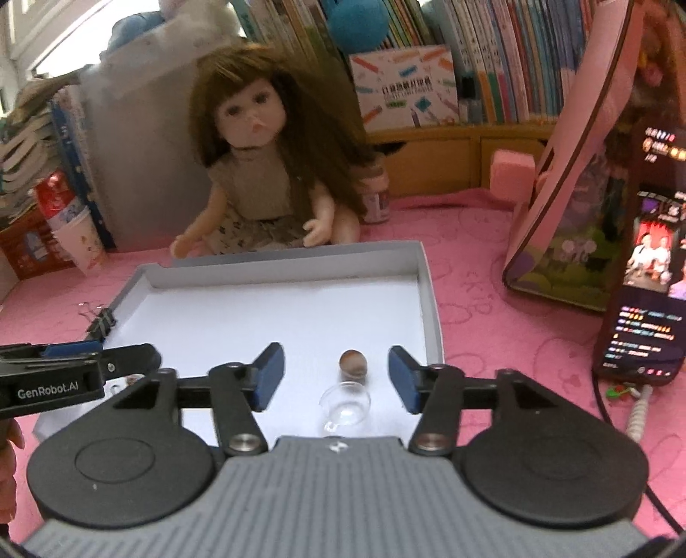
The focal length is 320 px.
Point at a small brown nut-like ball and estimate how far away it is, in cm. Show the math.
Location: (353, 363)
Edge pixels: (339, 364), (367, 364)
Span in pixels = 367 - 339 = 28 px
Actual span ≈ 1.8 cm
Distance from the camera = focal length · actual span / span in pixels = 320 · 1.8 / 28 = 20.6 cm
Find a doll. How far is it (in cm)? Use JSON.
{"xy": [277, 132], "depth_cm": 28.3}
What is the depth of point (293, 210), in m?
0.32
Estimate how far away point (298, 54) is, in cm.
33.2
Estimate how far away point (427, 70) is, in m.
0.30
